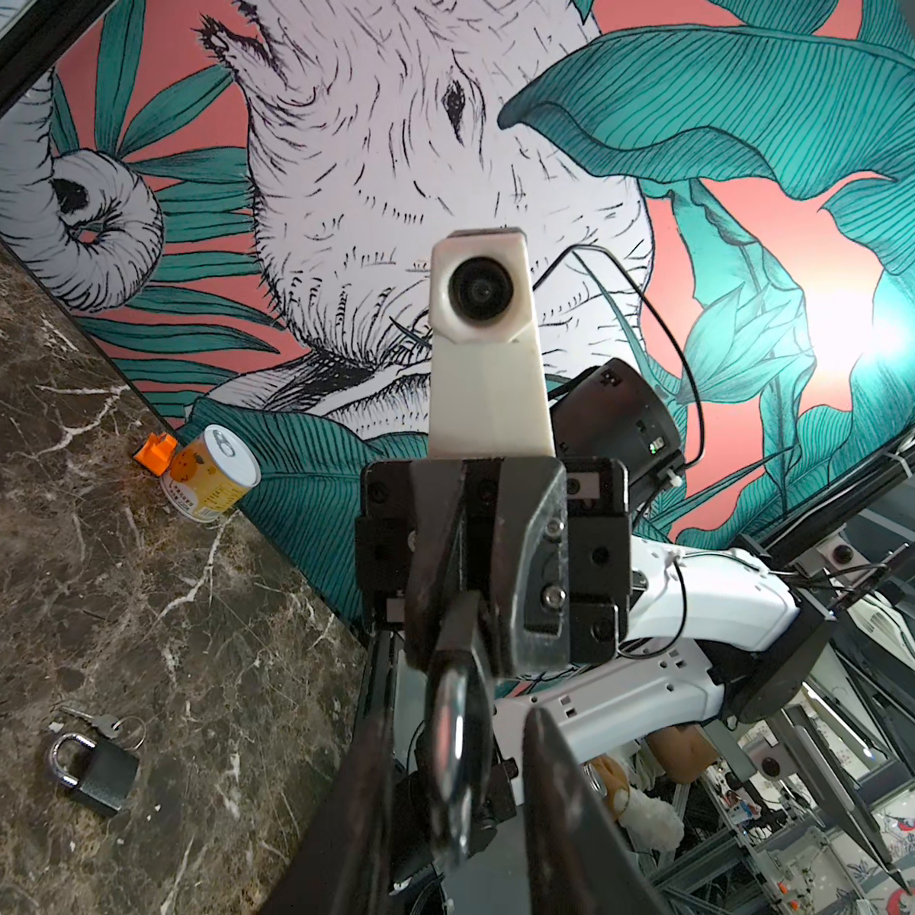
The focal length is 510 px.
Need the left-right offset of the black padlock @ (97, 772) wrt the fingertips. 0.204 m to the left
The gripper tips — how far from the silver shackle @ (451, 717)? about 0.006 m
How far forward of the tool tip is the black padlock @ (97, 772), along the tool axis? about 0.127 m
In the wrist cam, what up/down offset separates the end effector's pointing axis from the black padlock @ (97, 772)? 0.207 m down
